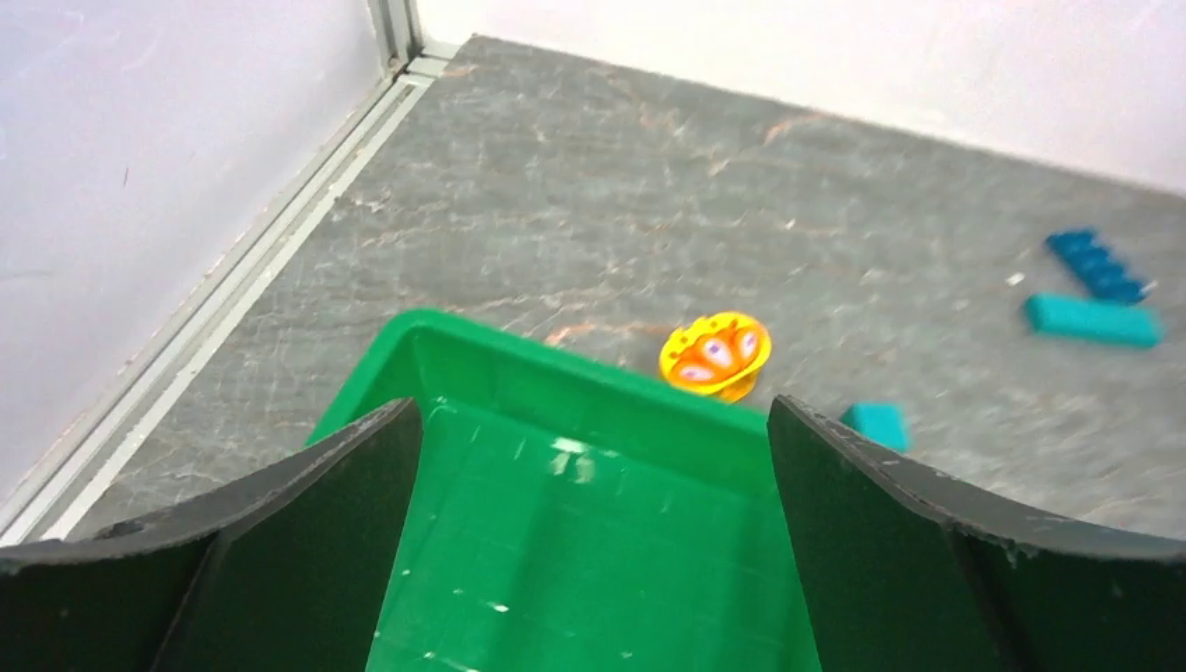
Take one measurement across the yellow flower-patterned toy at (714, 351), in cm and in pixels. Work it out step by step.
Actual span ≈ 5.0 cm
Edge pixels: (670, 337), (760, 367)
Span in the image = √((760 − 670)² + (367 − 337)²) = 95 px
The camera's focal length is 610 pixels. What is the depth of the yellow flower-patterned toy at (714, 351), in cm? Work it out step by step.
Depth = focal length × actual span / span in the image = 610 × 5.0 / 95 = 32.1 cm
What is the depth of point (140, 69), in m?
0.333
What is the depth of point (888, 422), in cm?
31.0
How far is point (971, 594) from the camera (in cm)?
6.9
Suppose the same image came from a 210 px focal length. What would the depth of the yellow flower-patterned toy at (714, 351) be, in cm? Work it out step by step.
Depth = focal length × actual span / span in the image = 210 × 5.0 / 95 = 11.1 cm
